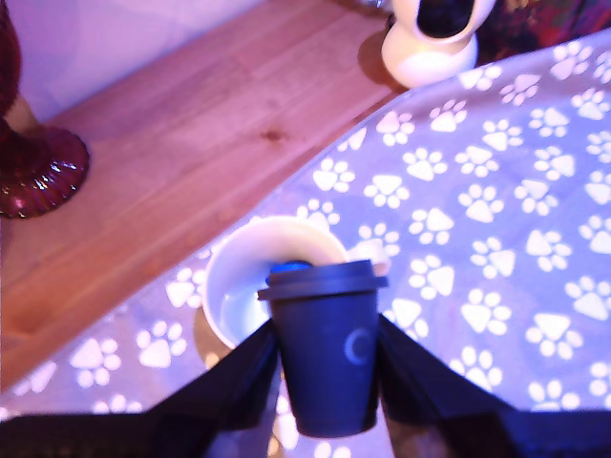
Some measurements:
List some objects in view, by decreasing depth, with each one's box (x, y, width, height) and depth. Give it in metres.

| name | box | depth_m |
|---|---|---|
| red glass vase | [0, 0, 90, 219] | 0.350 |
| white ceramic figurine | [382, 0, 113, 88] | 0.349 |
| paw print cloth | [0, 31, 611, 389] | 0.338 |
| blue object | [265, 260, 47, 25] | 0.277 |
| white mug | [202, 216, 188, 133] | 0.262 |

